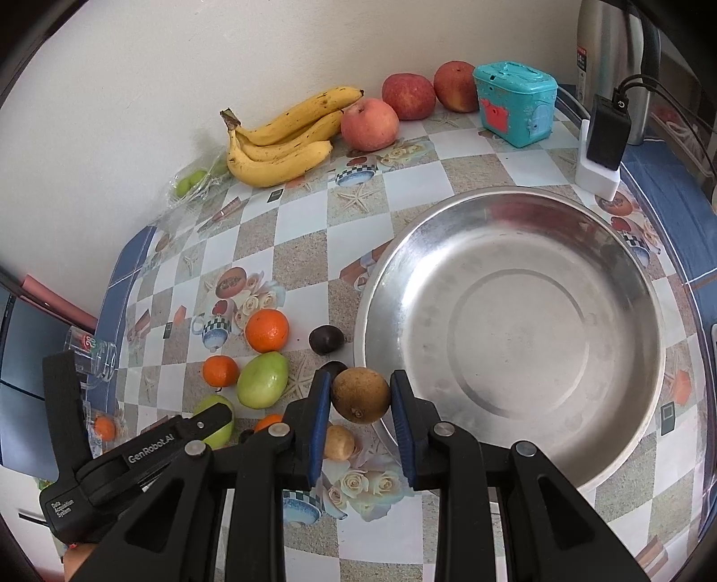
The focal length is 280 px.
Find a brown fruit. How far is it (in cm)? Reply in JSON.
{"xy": [361, 395], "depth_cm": 10.9}
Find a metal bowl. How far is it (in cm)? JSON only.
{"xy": [511, 331], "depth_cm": 17.9}
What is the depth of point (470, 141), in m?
0.261
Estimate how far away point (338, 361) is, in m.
0.220
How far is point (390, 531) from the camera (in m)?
0.151
